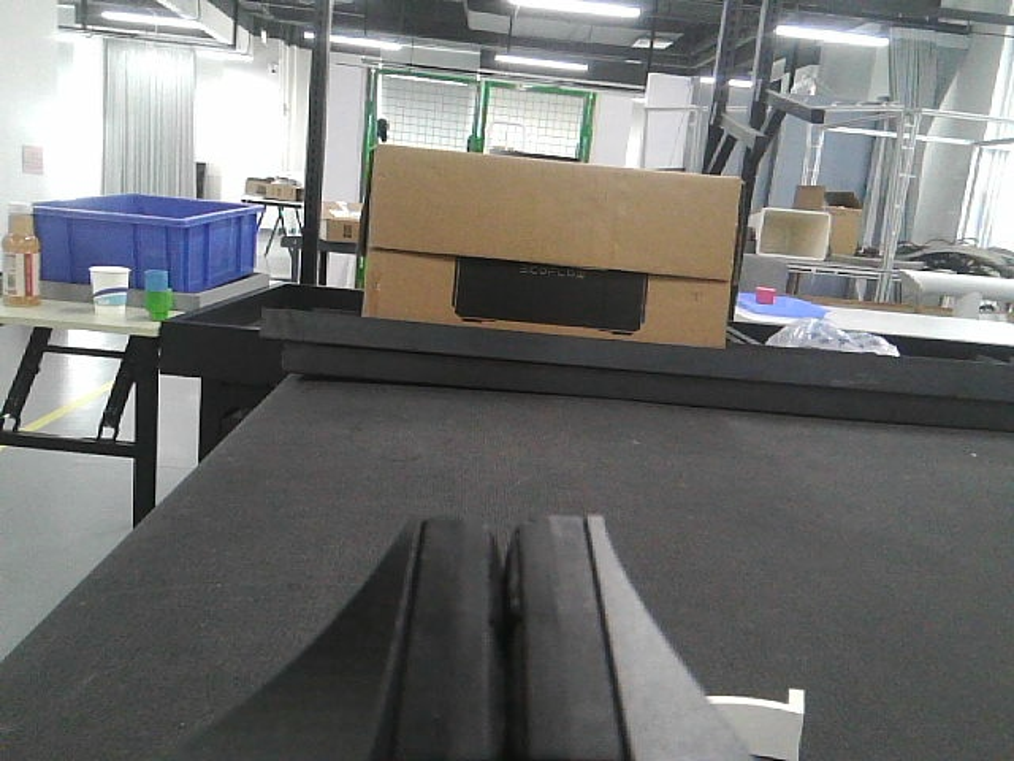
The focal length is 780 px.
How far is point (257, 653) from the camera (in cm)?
41.0
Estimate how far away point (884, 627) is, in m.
0.494
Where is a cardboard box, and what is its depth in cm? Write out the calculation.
Location: (550, 244)
Edge pixels: (368, 229), (732, 263)
Span in the image = √((732 - 368)² + (263 - 229)²) = 366 px
Actual span ≈ 45.5 cm
Distance = focal length × actual span / span in the image = 780 × 45.5 / 366 = 97.0 cm
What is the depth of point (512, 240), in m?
0.949
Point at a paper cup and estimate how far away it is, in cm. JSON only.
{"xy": [110, 290], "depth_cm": 137.3}
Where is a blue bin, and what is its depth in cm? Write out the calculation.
Location: (146, 243)
Edge pixels: (36, 234), (256, 251)
Span in the image = √((256 - 36)² + (251 - 234)²) = 221 px
Actual span ≈ 44.1 cm
Distance = focal length × actual span / span in the image = 780 × 44.1 / 221 = 155.6 cm
